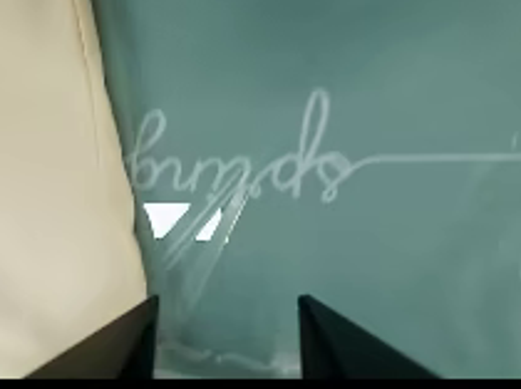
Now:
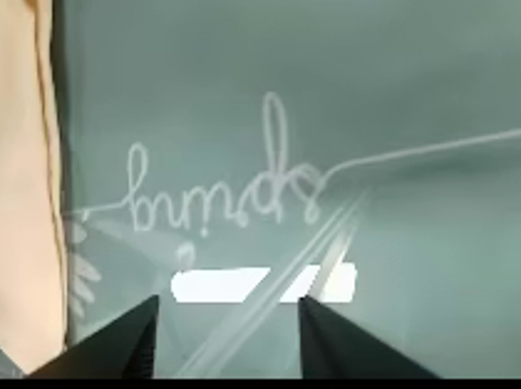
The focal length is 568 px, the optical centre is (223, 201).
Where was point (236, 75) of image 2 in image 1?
[270, 87]
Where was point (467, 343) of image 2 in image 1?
[421, 319]
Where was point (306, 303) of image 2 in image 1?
on the gripper
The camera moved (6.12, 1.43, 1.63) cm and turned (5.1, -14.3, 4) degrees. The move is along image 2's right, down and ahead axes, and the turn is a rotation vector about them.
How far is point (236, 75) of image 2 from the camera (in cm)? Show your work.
Match in image 1: (270, 87)
Lens distortion: small
Corrected for the turn = (270, 87) rotated by (-5.1, 14.3, -4) degrees = (410, 126)
Parallax in x = 410 - 236 = 174 px
Pixels from centre = 410 - 223 = 187 px
Depth = (focal length * move right - pixels from centre * move ahead) / parallax = (568 * 6.12 - 187 * 1.63) / 174 = (3476.16 - 304.81) / 174 = 3171.35 / 174 = 18.2 cm
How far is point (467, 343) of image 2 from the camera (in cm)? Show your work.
Match in image 1: (421, 319)
Lens distortion: small
Corrected for the turn = (421, 319) rotated by (-5.1, 14.3, -4) degrees = (618, 371)
Parallax in x = 618 - 467 = 151 px
Pixels from centre = 618 - 223 = 395 px
Depth = (focal length * move right - pixels from centre * move ahead) / parallax = (568 * 6.12 - 395 * 1.63) / 151 = (3476.16 - 643.85) / 151 = 2832.31 / 151 = 18.8 cm
